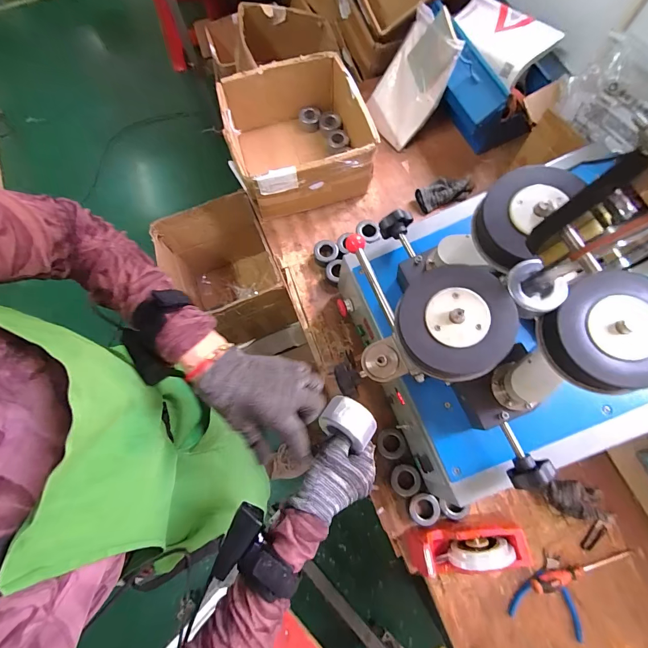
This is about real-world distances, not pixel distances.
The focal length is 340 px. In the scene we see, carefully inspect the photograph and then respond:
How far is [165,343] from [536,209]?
1.492 ft

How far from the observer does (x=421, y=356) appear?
402mm

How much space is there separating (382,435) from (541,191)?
52.1cm

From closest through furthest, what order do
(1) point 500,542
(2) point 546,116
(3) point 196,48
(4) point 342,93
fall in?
(1) point 500,542 → (2) point 546,116 → (4) point 342,93 → (3) point 196,48

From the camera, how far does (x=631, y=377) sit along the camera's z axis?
14.27 inches

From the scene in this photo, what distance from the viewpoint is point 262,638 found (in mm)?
319

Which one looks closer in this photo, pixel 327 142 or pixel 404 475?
pixel 404 475

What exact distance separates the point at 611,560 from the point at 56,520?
0.929m

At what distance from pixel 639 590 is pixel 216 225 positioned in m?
1.292

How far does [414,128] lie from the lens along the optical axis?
94.4cm

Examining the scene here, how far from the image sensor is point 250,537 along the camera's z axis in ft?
1.211

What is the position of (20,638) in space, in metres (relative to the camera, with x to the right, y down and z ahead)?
(-0.179, 0.185, 0.201)

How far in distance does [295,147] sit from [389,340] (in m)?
0.757

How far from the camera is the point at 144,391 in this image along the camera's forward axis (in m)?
0.372

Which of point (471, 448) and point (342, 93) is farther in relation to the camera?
point (342, 93)

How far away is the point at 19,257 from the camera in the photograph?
11.51 inches

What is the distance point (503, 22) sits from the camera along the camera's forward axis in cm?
84.8

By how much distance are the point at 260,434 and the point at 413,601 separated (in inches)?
50.65

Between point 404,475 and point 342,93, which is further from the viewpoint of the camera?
point 342,93

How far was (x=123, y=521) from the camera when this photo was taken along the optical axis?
0.911 ft

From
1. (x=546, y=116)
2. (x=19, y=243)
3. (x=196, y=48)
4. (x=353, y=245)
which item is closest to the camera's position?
(x=19, y=243)

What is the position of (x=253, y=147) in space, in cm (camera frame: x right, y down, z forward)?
(-21.3, -52.9, 102.4)

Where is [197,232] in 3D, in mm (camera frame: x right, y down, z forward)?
(-376, -271, 1012)
